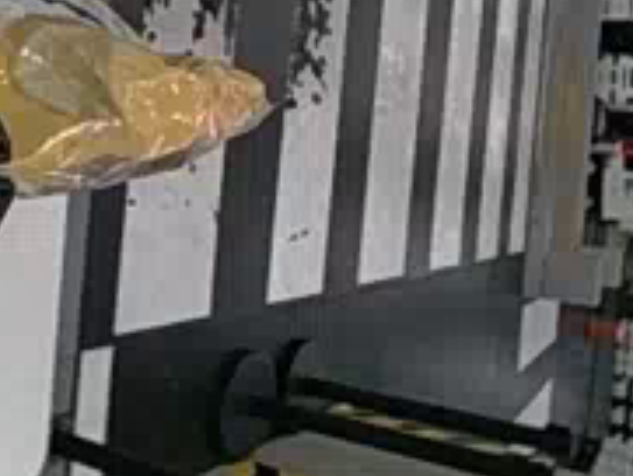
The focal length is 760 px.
(1) Need depth of the point at <386, 369> from the camera. (Unit: m) Round it.
Solution: 3.5 m
(2) What's the z-distance of the point at <344, 1> from the camera? (Unit: m) Round it.
Solution: 2.7 m
(3) distance the point at <585, 239> and the point at <386, 369>
(Unit: m) Round it.
Solution: 6.5 m
